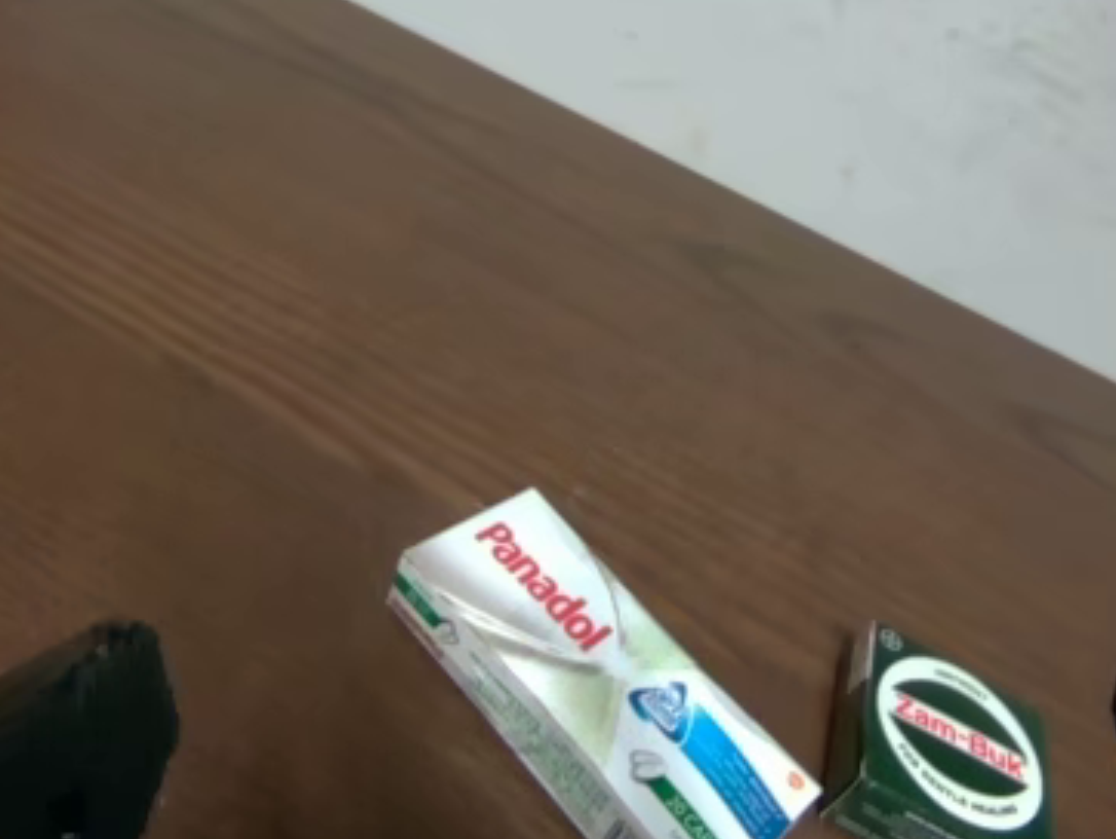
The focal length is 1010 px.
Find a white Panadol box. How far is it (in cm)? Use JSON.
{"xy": [679, 788], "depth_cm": 24.5}
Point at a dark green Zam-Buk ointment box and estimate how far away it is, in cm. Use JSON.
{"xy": [938, 791], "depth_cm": 28.1}
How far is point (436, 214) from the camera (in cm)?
47.2
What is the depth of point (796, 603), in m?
0.356
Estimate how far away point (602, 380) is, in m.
0.418
